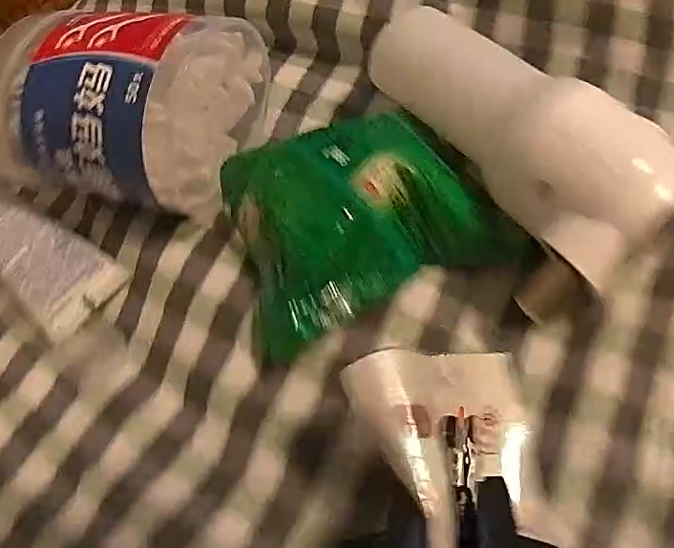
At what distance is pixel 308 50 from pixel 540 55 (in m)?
0.086

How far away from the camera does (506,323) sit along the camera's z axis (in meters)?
0.159

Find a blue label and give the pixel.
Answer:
(125,111)

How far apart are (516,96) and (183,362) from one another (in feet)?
0.398

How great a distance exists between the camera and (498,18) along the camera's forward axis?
0.186 m

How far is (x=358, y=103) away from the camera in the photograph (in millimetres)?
200

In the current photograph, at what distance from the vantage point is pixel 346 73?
0.682 ft

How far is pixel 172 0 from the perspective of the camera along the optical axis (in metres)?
0.227

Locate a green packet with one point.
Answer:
(354, 216)

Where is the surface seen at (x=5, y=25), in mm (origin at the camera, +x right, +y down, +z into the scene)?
(-155, -116, 219)

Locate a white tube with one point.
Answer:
(20,244)

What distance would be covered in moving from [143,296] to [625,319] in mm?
148

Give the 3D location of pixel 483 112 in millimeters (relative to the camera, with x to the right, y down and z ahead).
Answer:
(38, -44, 150)

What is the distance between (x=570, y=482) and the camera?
136 millimetres

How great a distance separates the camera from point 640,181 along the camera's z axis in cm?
12.6

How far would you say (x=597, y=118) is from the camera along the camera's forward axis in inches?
5.17
